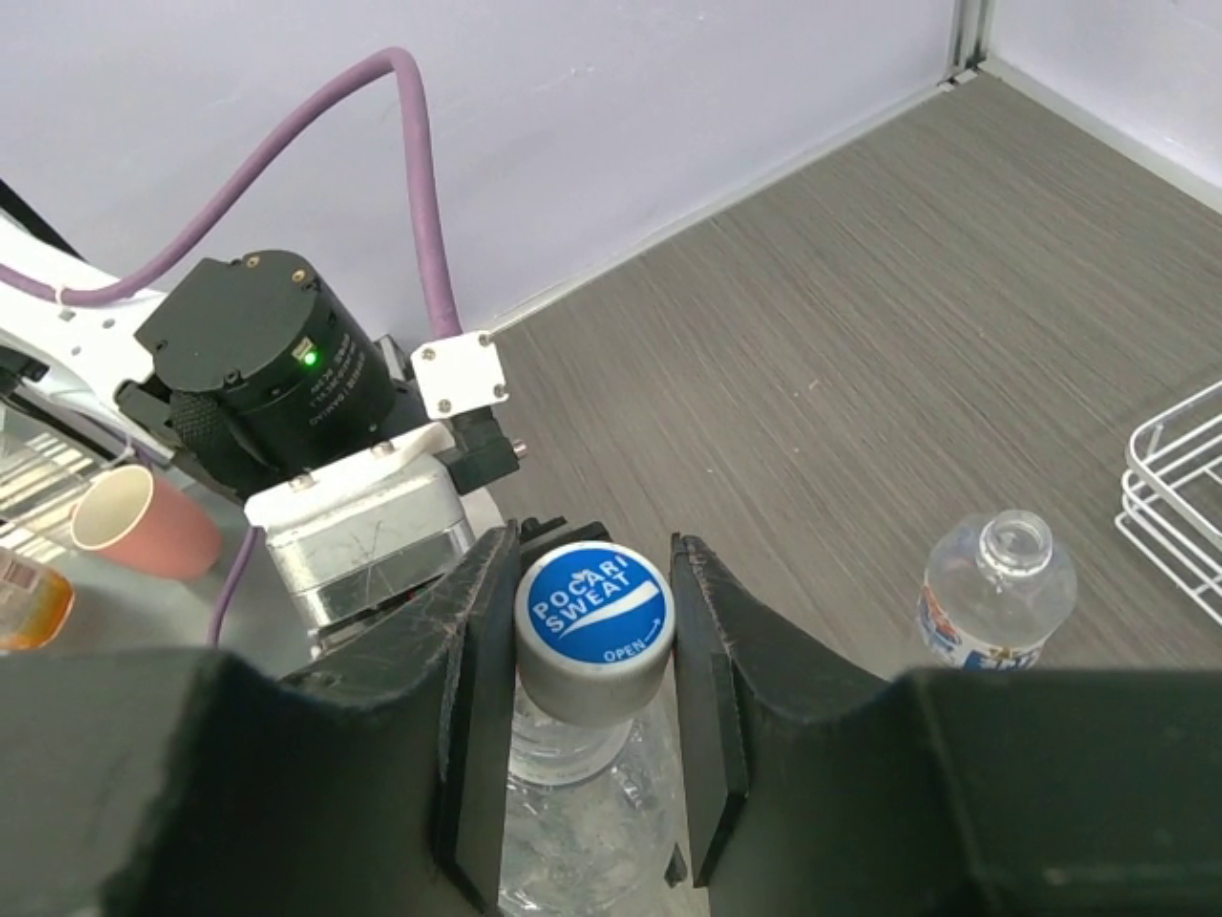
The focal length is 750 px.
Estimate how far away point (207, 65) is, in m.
0.564
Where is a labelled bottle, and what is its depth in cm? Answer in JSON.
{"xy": [999, 591], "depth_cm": 35.9}
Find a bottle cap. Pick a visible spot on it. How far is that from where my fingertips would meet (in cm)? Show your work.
Where the fingertips would meet: at (599, 548), depth: about 14.9 cm
Bottle cap: at (592, 606), depth: about 13.1 cm
Forward = object depth - fingertip depth = 13.1 - 14.9 = -1.8 cm
Right of the fingertips: about -0.1 cm
Down from the fingertips: about 0.8 cm
Distance = sqrt(forward^2 + right^2 + down^2) = sqrt((-1.8)^2 + (-0.1)^2 + 0.8^2) = 2.0 cm
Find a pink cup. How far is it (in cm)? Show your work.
Pixel: (134, 520)
Edge pixels: (133, 568), (165, 482)
Span in pixels = sqrt((165 - 133)^2 + (568 - 482)^2) = 92 px
True span: about 8.1 cm
Distance from the camera = focal length * true span / span in pixels = 750 * 8.1 / 92 = 66.0 cm
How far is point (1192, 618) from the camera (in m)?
0.477
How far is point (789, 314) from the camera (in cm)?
68.9
